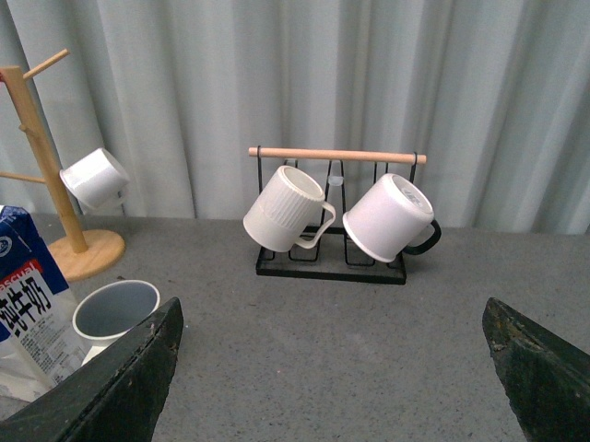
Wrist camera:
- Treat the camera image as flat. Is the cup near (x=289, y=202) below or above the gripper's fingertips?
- The cup near (x=289, y=202) appears above the gripper's fingertips in the camera image.
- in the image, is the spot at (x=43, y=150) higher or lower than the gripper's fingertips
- The spot at (x=43, y=150) is higher in the image.
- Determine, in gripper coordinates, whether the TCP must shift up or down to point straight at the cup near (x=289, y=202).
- It's down.
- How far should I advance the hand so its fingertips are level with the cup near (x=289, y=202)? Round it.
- It's 0.35 metres.
